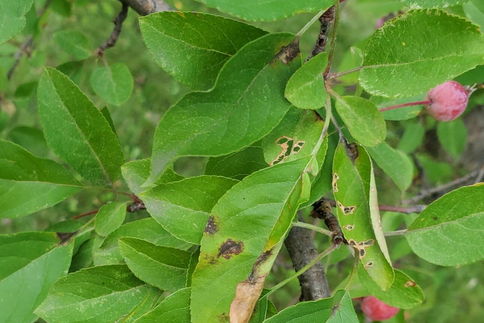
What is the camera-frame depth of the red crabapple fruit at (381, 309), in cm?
39.1
